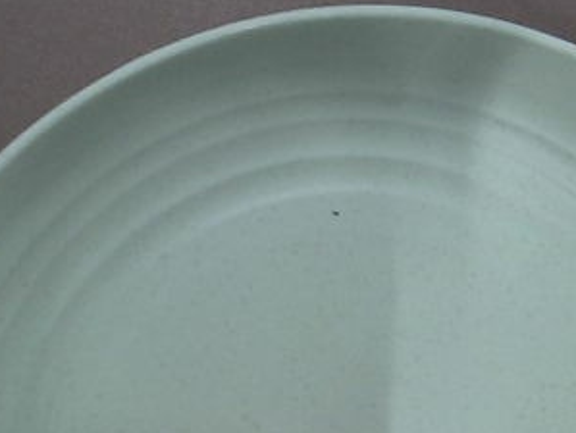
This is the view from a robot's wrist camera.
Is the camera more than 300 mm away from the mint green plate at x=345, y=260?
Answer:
no
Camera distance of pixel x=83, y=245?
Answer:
197 mm
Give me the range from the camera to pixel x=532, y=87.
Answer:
205 mm
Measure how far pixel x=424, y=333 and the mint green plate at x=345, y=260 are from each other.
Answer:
26 mm
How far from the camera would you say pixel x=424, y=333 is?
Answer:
217 mm
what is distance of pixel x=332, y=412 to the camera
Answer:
215 mm
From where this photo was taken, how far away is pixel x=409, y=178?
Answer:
214 mm
